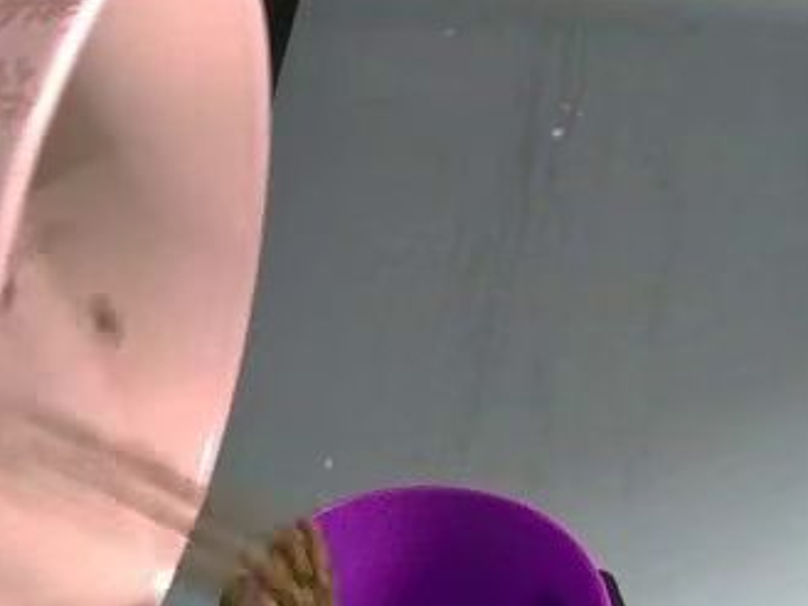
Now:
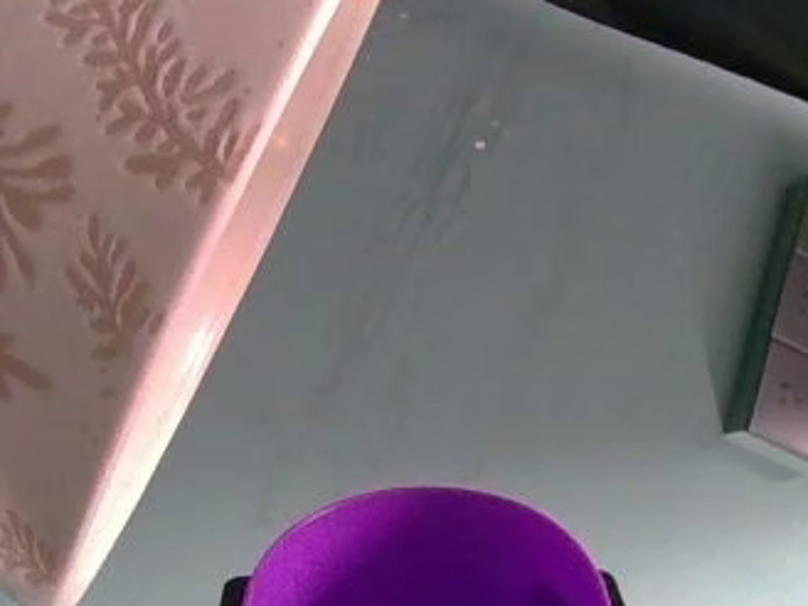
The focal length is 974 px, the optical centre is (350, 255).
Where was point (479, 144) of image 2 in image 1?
[556, 132]
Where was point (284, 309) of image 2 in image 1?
[407, 344]
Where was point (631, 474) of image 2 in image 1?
[807, 419]
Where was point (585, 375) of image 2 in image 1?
[729, 331]
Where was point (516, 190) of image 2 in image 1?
[607, 166]
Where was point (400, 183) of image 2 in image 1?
[488, 192]
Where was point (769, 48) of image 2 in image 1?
out of view
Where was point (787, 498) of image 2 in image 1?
out of view
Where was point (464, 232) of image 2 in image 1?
[565, 222]
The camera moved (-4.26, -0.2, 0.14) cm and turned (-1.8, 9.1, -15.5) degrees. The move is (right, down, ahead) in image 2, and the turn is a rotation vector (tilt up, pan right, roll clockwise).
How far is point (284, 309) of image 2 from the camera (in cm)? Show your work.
In image 1: (407, 344)
Lens distortion: small
With the camera's turn undone = (407, 344) rotated by (1.8, -9.1, 15.5) degrees = (232, 305)
Disparity in x = 232 - 284 = -52 px
Pixels from centre = 232 - 350 = -118 px
Depth = (focal length * move right - pixels from centre * move ahead) / disparity = (974 * (-4.26) - (-118) * 0.14) / (-52) = (-4149.24 - (-16.52)) / (-52) = -4132.72 / (-52) = 79.5 cm
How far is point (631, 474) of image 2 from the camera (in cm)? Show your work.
In image 1: (807, 419)
Lens distortion: small
With the camera's turn undone = (807, 419) rotated by (1.8, -9.1, 15.5) degrees = (578, 469)
Disparity in x = 578 - 631 = -53 px
Pixels from centre = 578 - 350 = 228 px
Depth = (focal length * move right - pixels from centre * move ahead) / disparity = (974 * (-4.26) - 228 * 0.14) / (-53) = (-4149.24 - 31.92) / (-53) = -4181.16 / (-53) = 78.9 cm
